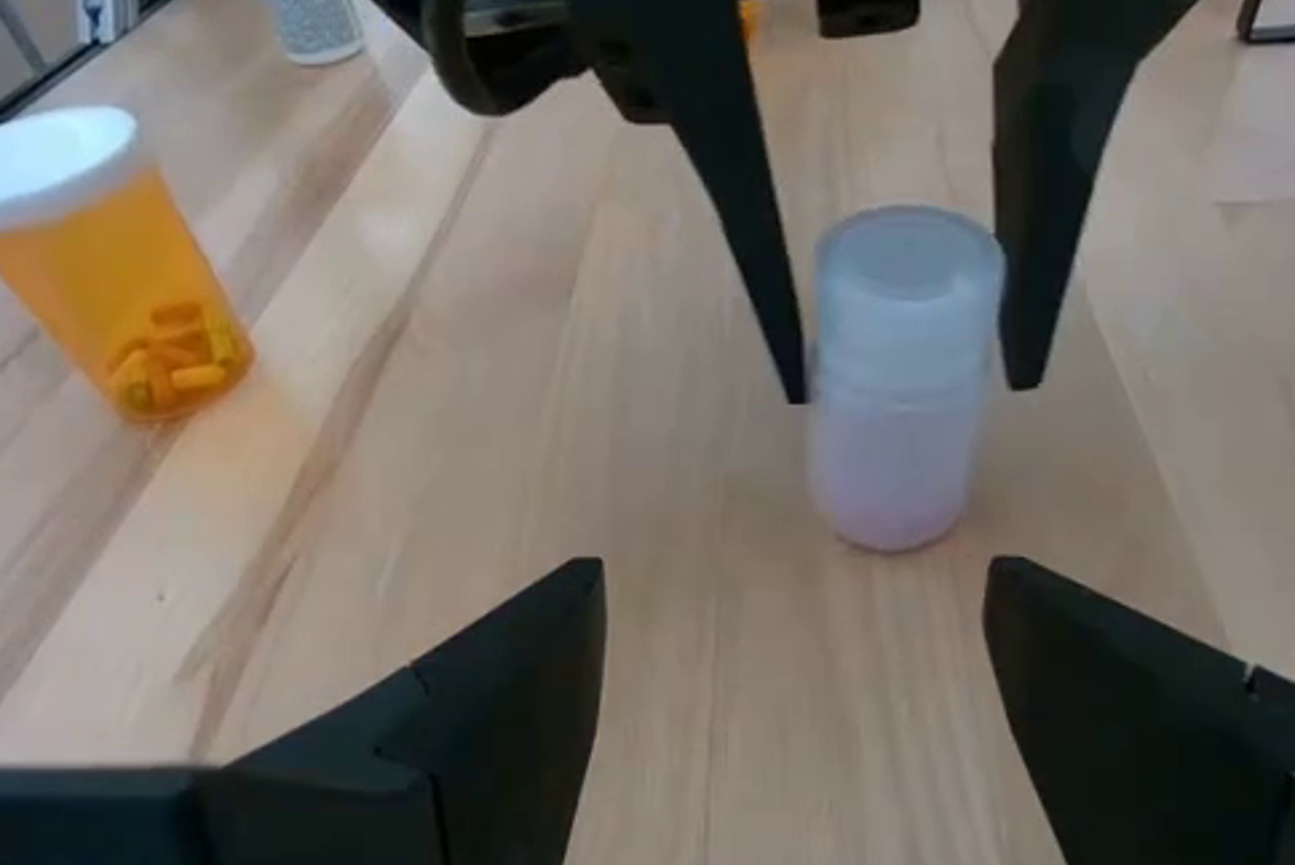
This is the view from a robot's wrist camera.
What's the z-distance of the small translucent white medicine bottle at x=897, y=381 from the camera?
147 millimeters
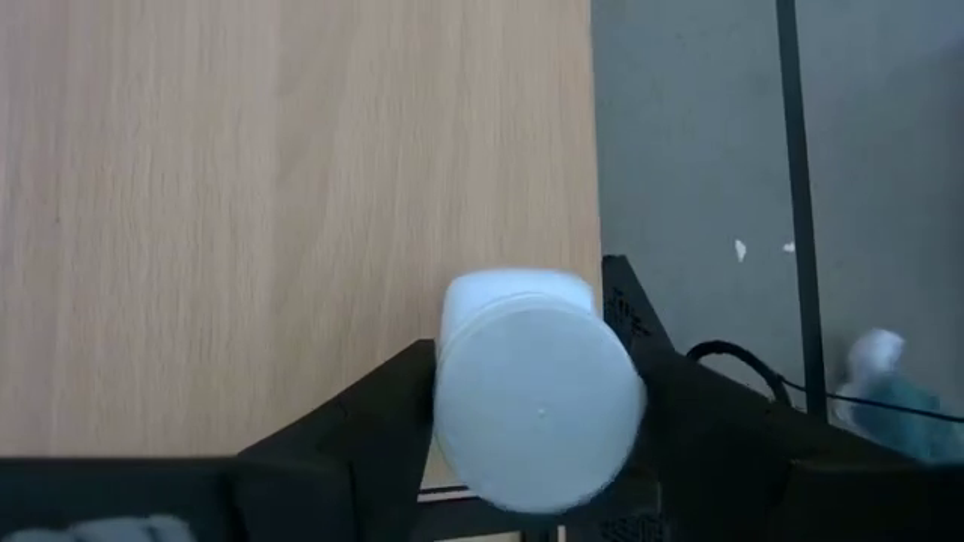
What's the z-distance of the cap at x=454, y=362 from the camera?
86 millimeters
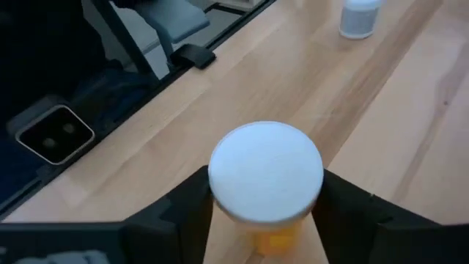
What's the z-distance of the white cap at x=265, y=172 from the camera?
88 millimeters
